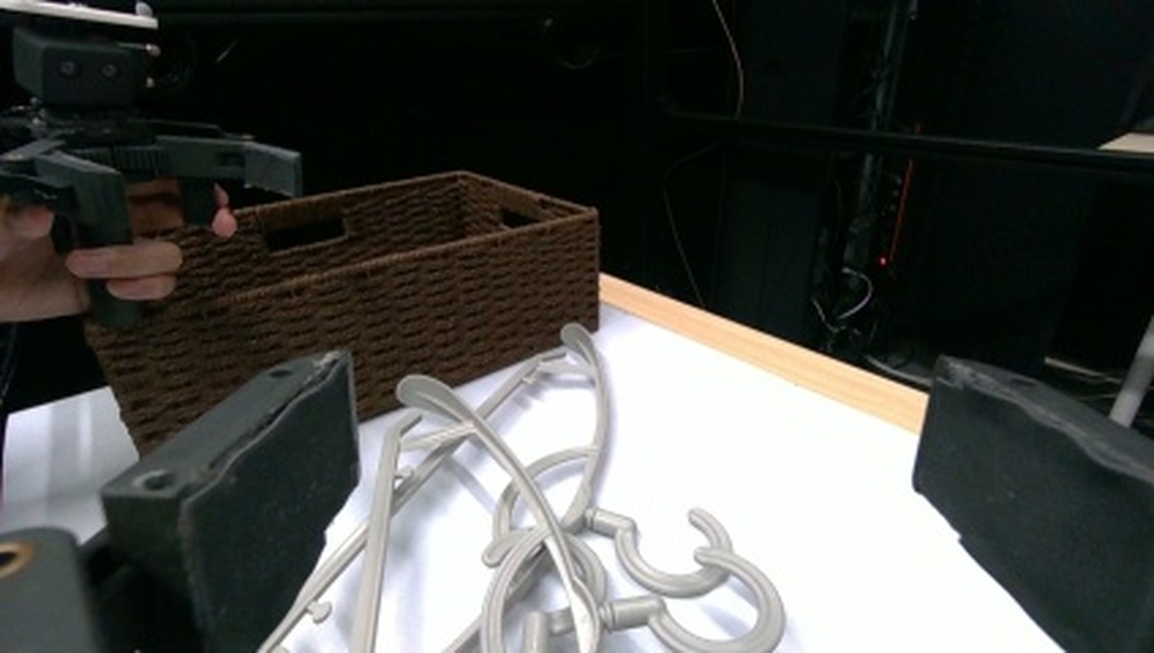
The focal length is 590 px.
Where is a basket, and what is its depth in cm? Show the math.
Position in the image: (425, 273)
Edges: (94, 349), (598, 262)
Size in pixels = √((598 − 94)² + (349 − 262)²) = 511 px
Actual size ≈ 36.7 cm
Distance = focal length × actual size / size in pixels = 590 × 36.7 / 511 = 42.4 cm
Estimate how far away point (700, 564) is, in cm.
31.6
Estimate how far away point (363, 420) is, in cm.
45.3
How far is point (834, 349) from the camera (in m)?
1.652
